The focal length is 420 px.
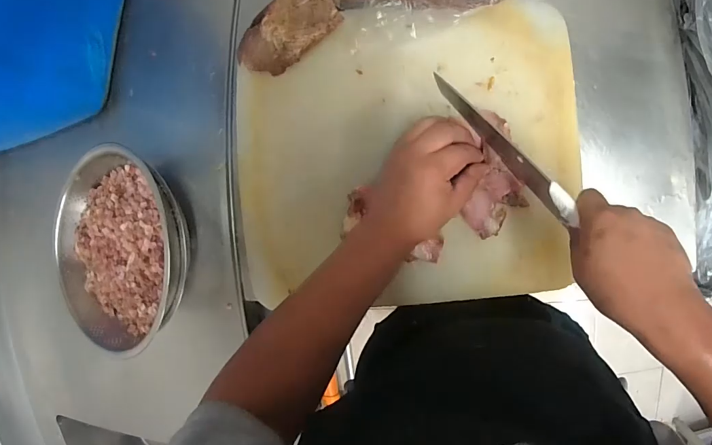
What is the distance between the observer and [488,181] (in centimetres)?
42.6

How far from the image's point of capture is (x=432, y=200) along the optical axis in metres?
0.358

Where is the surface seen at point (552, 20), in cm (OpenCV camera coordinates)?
(20.9, -23.6, 39.8)

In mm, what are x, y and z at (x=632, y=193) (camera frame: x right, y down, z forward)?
(327, -37, 420)

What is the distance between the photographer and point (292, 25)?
1.326ft

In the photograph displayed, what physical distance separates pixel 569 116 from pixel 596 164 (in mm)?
74

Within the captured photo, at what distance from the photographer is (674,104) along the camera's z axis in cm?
40.2

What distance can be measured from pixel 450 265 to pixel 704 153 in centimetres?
36.7

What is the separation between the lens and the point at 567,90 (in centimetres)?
39.9

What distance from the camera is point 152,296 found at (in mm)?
471

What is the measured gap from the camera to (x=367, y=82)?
45.2cm

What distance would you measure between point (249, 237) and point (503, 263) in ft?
0.954

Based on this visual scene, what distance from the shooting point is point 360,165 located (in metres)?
0.455

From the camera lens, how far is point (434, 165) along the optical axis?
353mm

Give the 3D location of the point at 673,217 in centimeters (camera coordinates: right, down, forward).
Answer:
(38.8, -0.8, 40.9)
